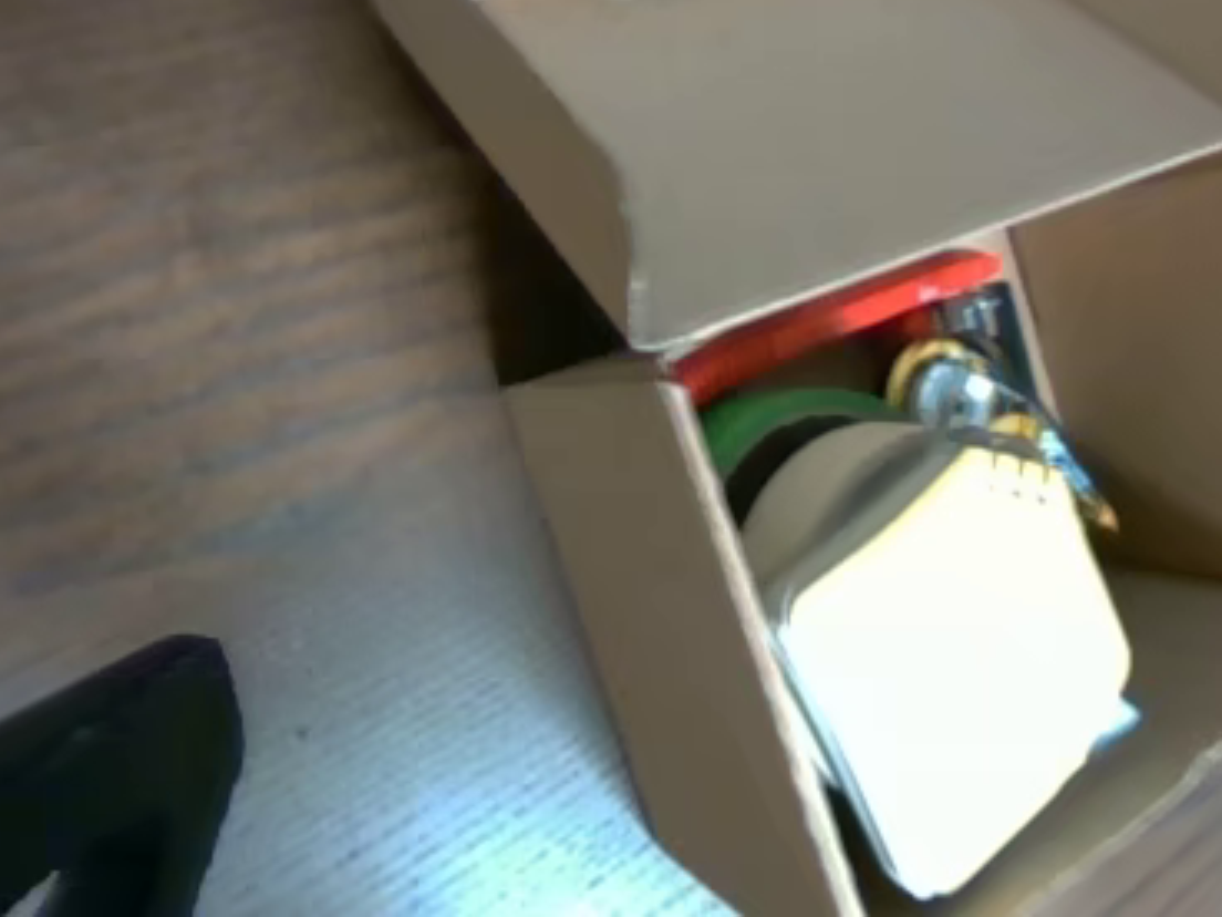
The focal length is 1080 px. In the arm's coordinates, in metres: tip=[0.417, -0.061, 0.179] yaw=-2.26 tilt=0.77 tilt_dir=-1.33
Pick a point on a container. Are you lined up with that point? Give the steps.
Container: pixel (669, 619)
Spot straight below the gripper: (337, 549)
Error right in the picture ≈ 0.057 m
Error up in the picture ≈ -0.011 m
Picture right, in the arm's axes = (cos(yaw), sin(yaw)) = (cos(-2.26), sin(-2.26)) = (-0.636, -0.772)
Picture up, in the arm's axes = (-sin(yaw), cos(yaw)) = (0.772, -0.636)
Move = error right × picture right + error up × picture up = 0.057 × (-0.636, -0.772) + (-0.011) × (0.772, -0.636) = (-0.045, -0.037) m
Target = tip + move = (0.417, -0.061) + (-0.045, -0.037) = (0.372, -0.098) m
Length of the move = √((-0.045)² + (-0.037)²) = 0.058 m
Lined up (within 0.02 m)? 0.058 ≥ 0.02, so no
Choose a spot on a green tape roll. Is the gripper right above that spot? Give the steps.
Green tape roll: pixel (788, 426)
Spot straight below the gripper: (337, 549)
Error right in the picture ≈ 0.092 m
Error up in the picture ≈ 0.031 m
Picture right, in the arm's axes = (cos(yaw), sin(yaw)) = (cos(-2.26), sin(-2.26)) = (-0.636, -0.772)
Picture up, in the arm's axes = (-sin(yaw), cos(yaw)) = (0.772, -0.636)
Move = error right × picture right + error up × picture up = 0.092 × (-0.636, -0.772) + 0.031 × (0.772, -0.636) = (-0.035, -0.091) m
Target = tip + move = (0.417, -0.061) + (-0.035, -0.091) = (0.382, -0.152) m
Length of the move = √((-0.035)² + (-0.091)²) = 0.097 m
Lined up (within 0.02 m)? 0.097 ≥ 0.02, so no
